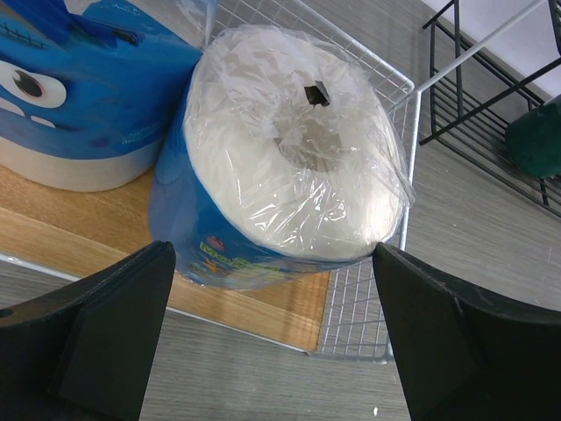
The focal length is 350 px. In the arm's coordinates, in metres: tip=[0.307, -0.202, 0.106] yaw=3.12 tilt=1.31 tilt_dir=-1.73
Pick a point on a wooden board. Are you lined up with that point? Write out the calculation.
Wooden board: at (73, 232)
Where the gripper would land if lowered straight down: (273, 254)
Offset right in the picture ≈ -0.082 m
Offset up in the picture ≈ 0.022 m
Picture right, in the arm's axes = (cos(yaw), sin(yaw)) = (cos(3.12), sin(3.12)) = (-1.000, 0.022)
Picture up, in the arm's axes = (-sin(yaw), cos(yaw)) = (-0.022, -1.000)
Move = offset right · picture right + offset up · picture up = -0.082 · (-1.000, 0.022) + 0.022 · (-0.022, -1.000) = (0.082, -0.024) m
Goal = tip + move = (0.307, -0.202) + (0.082, -0.024) = (0.389, -0.226) m
Length of the move = √(0.082² + (-0.024)²) = 0.085 m
Lined up (within 0.02 m)? 0.085 ≥ 0.02, so no
